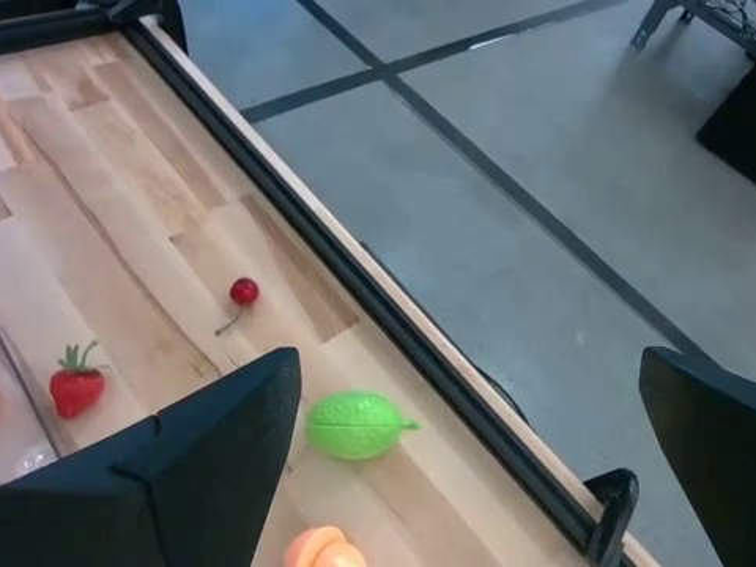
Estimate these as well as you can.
Query: Cutting the print down the middle and keeping only the left piece, would you still have most of the strawberry near column 76, row 386?
[A] yes
[B] no
Result: A
Query: Which side of the strawberry near column 76, row 386, left or right in the camera view, faces away from the cherry near column 243, row 292?
[A] right
[B] left
Result: B
Query: If I nudge the green fruit near column 356, row 426 horizontally to decrease its separation from the gripper, does it move right or left?
[A] right
[B] left
Result: A
Query: Treated as a south-up map, would the strawberry near column 76, row 386 lie to the south of the cherry near column 243, row 292?
[A] yes
[B] no
Result: B
Query: To extend this photo's scene beyond the cherry near column 243, row 292, continuing away from the gripper, should I add canvas on the right or left edge?
[A] right
[B] left
Result: B
